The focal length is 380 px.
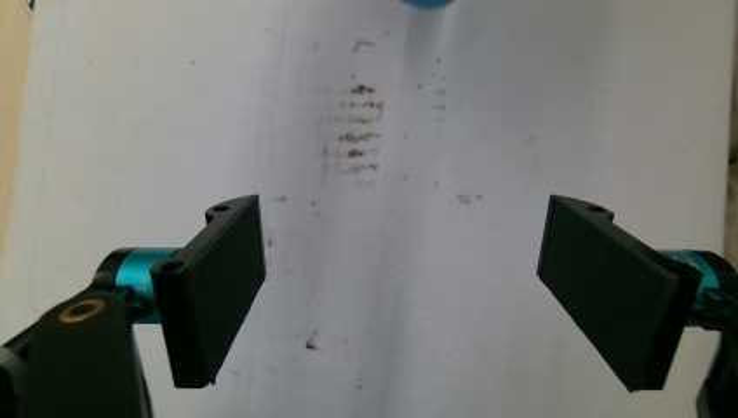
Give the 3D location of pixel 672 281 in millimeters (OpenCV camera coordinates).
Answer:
(52, 12, 64)

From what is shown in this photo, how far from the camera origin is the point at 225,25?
0.278 m

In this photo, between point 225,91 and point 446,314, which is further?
point 225,91

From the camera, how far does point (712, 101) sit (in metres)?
0.242

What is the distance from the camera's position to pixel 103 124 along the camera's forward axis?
0.283m

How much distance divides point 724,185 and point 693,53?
0.088 meters

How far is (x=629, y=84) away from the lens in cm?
24.7

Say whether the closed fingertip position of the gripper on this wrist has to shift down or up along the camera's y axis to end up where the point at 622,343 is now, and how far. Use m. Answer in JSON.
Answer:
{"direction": "down", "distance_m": 0.020}

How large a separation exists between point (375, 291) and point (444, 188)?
8.4cm

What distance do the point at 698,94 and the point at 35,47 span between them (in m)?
0.478

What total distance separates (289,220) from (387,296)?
0.281ft

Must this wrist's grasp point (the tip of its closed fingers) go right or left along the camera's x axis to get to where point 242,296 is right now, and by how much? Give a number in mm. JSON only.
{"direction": "left", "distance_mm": 40}

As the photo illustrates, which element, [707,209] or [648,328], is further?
[707,209]

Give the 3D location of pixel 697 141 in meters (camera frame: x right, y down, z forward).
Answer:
(0.211, -0.043, 0.241)

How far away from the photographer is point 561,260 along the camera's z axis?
0.320ft

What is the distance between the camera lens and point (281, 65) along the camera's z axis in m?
0.272

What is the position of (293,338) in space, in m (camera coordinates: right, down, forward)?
(-0.052, 0.089, 0.260)

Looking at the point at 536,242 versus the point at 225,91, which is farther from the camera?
the point at 225,91

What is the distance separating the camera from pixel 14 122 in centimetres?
30.0

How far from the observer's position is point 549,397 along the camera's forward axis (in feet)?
0.793

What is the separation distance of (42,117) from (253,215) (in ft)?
0.972

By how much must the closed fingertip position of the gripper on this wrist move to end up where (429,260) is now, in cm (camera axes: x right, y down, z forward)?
(3.1, 2.7, 14.1)

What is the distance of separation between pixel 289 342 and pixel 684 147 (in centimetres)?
29.1

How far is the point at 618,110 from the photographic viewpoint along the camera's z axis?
0.811ft

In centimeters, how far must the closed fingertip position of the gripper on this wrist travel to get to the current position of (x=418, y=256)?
14.6
